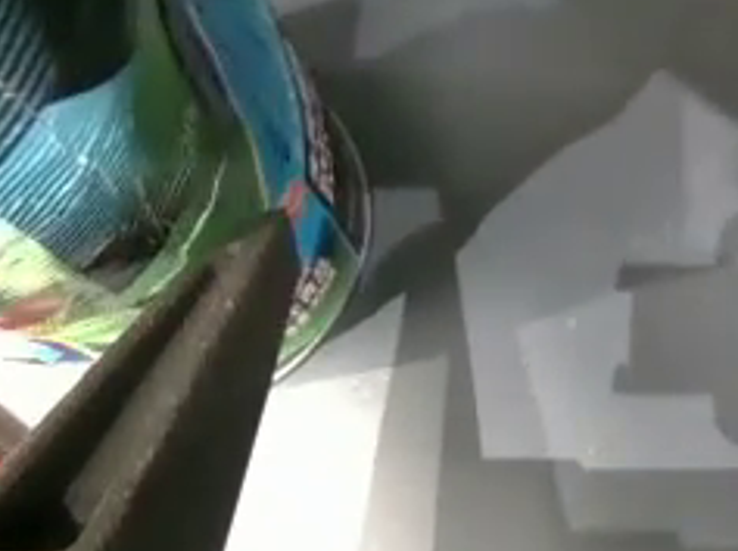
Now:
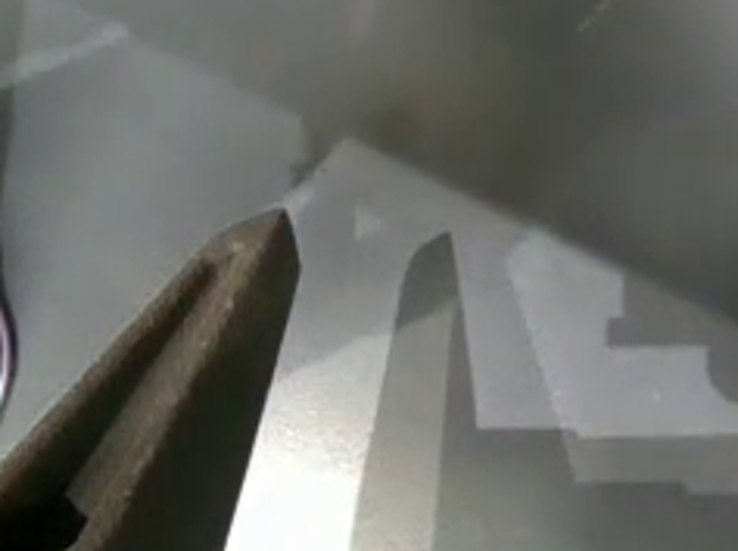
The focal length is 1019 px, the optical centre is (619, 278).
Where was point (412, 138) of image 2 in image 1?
out of view
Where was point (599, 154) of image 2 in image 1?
out of view
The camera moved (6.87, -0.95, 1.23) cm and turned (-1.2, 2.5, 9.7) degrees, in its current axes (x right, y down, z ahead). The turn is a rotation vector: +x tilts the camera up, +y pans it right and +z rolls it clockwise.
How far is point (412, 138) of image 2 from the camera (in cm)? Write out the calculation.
Same point in image 1: out of view, so can't triangulate
Estimated depth ≈ 20.4 cm
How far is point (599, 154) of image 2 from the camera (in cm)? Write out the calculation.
Same point in image 1: out of view, so can't triangulate
Estimated depth ≈ 20.6 cm
